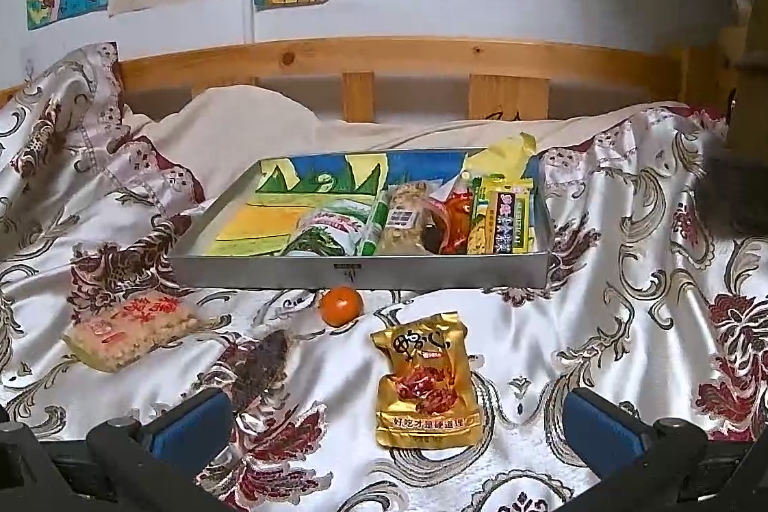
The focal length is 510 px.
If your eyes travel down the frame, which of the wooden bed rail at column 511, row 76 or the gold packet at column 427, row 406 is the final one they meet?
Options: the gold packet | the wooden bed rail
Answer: the gold packet
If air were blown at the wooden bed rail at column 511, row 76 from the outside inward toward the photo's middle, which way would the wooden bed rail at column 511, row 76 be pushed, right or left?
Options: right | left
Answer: left
